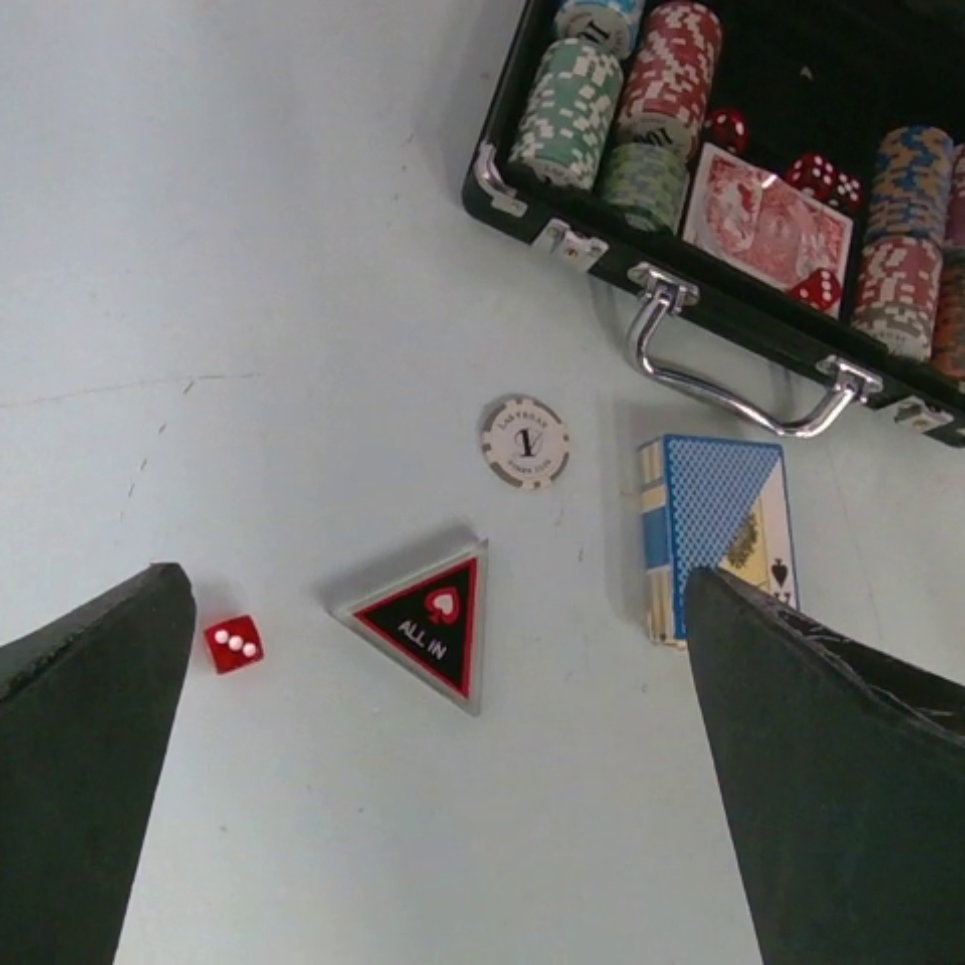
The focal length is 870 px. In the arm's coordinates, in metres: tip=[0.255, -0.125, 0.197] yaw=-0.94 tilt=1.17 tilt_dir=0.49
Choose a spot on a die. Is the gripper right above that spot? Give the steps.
Die: at (234, 638)
Where the gripper would land: (278, 657)
Gap right in the picture ≈ -0.018 m
Gap up in the picture ≈ 0.004 m
Picture right, in the arm's axes = (cos(yaw), sin(yaw)) = (cos(-0.94), sin(-0.94)) = (0.590, -0.808)
Picture up, in the arm's axes = (-sin(yaw), cos(yaw)) = (0.808, 0.590)
Move = gap right · picture right + gap up · picture up = -0.018 · (0.590, -0.808) + 0.004 · (0.808, 0.590) = (-0.007, 0.017) m
Target = tip + move = (0.255, -0.125) + (-0.007, 0.017) = (0.248, -0.108) m
Length of the move = √((-0.007)² + 0.017²) = 0.018 m
Lined up (within 0.02 m)? 0.018 < 0.02, so yes
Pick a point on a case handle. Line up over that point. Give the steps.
Case handle: at (672, 292)
Where the gripper would land: (278, 657)
Gap right in the picture ≈ 0.161 m
Gap up in the picture ≈ 0.159 m
Picture right, in the arm's axes = (cos(yaw), sin(yaw)) = (cos(-0.94), sin(-0.94)) = (0.590, -0.808)
Picture up, in the arm's axes = (-sin(yaw), cos(yaw)) = (0.808, 0.590)
Move = gap right · picture right + gap up · picture up = 0.161 · (0.590, -0.808) + 0.159 · (0.808, 0.590) = (0.223, -0.036) m
Target = tip + move = (0.255, -0.125) + (0.223, -0.036) = (0.478, -0.161) m
Length of the move = √(0.223² + (-0.036)²) = 0.226 m
Lined up already (within 0.02 m)? 0.226 ≥ 0.02, so no
